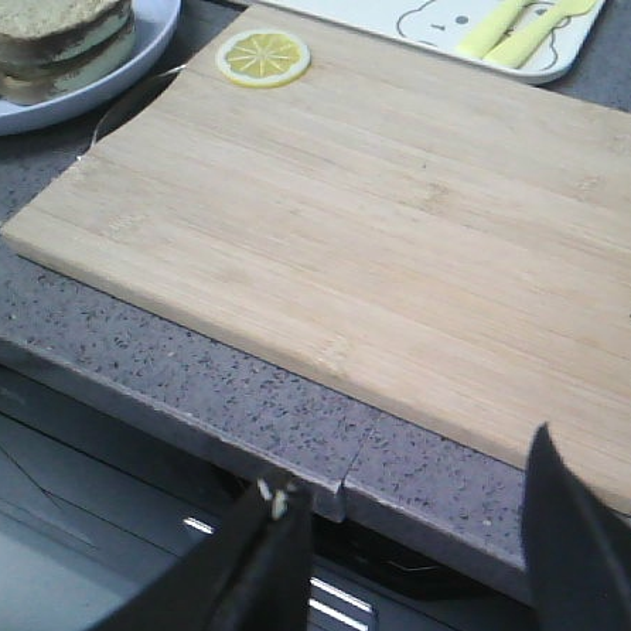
From the end effector fingertips to the bread at (17, 50) it is 399 mm.
To bring the tool in line with the cutting board at (470, 248), nudge it right.
